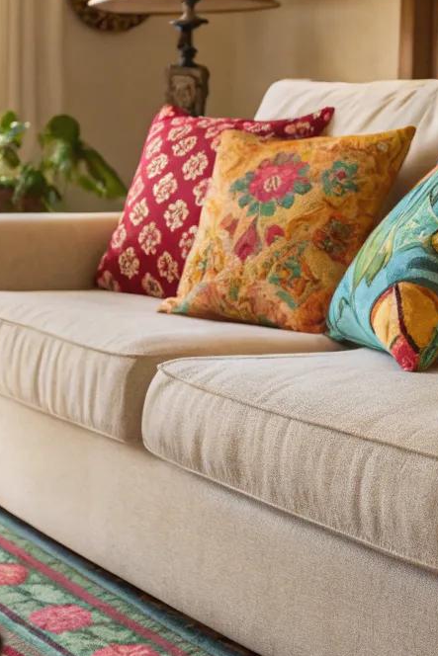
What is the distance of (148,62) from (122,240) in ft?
5.17

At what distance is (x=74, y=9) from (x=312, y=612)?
2748mm

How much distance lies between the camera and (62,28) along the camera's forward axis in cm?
431

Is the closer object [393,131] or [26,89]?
[393,131]

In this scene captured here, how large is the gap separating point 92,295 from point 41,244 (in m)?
0.23

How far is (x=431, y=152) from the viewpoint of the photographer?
2712 mm

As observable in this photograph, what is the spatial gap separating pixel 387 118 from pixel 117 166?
6.05 ft

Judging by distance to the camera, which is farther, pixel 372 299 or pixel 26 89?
pixel 26 89

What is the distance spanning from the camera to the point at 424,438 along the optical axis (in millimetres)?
1785

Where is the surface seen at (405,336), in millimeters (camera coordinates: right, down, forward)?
(291, 13, 2206)

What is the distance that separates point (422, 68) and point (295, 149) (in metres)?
1.19

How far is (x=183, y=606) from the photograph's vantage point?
2391 mm

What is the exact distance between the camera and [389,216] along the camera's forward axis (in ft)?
7.96

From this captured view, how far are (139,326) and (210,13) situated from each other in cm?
203

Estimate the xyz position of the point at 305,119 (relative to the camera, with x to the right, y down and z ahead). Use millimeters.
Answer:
(182, -445, 2993)

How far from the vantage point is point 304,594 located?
2.07m

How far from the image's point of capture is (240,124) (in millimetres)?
3051

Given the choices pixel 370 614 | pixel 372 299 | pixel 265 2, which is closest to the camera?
pixel 370 614

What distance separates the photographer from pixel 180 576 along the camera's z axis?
7.81ft

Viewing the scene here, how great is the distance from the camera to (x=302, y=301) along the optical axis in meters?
2.58

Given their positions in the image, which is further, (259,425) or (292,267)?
(292,267)

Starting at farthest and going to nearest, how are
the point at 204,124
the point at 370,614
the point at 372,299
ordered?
the point at 204,124
the point at 372,299
the point at 370,614

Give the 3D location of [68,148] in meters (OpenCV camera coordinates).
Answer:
(-0.40, -0.48, 3.80)
